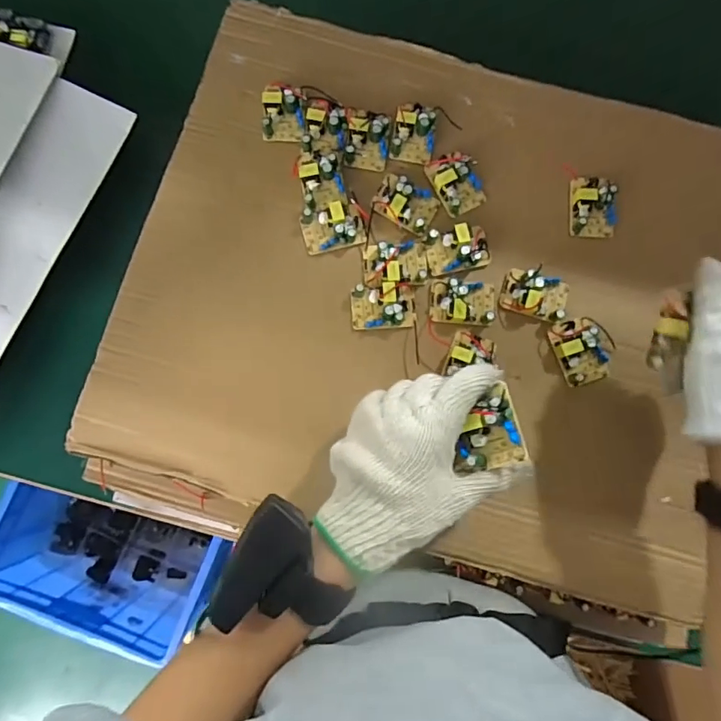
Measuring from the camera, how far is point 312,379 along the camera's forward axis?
0.473 m

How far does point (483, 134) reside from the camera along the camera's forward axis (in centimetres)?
41.6

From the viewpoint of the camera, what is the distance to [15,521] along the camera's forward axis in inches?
36.66

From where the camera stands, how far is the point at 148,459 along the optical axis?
36.3 centimetres

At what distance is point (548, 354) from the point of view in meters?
0.393

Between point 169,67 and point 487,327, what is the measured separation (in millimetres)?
611

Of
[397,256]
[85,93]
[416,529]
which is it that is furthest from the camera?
[85,93]

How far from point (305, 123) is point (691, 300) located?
1.038 ft

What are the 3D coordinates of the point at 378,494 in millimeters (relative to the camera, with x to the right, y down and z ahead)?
(11, 80, 288)

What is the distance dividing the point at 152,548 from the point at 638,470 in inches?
40.96

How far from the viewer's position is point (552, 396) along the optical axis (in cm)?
38.8

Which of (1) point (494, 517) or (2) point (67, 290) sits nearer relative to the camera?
(1) point (494, 517)

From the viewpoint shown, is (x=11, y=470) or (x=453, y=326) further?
(x=11, y=470)

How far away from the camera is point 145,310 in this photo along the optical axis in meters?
0.390

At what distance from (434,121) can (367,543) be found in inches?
13.35

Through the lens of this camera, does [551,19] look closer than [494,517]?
No

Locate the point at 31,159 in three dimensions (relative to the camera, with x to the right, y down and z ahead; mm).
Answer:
(-303, -186, 447)

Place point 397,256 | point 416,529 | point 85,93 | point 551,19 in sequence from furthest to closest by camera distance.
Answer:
point 551,19, point 85,93, point 397,256, point 416,529

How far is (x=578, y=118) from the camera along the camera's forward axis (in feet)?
1.386

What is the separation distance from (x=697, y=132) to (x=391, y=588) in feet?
1.515

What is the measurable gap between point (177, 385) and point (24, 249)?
200mm

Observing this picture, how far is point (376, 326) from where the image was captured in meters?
0.389

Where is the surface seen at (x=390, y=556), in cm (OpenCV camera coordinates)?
(1.8, 11.7, 28.8)
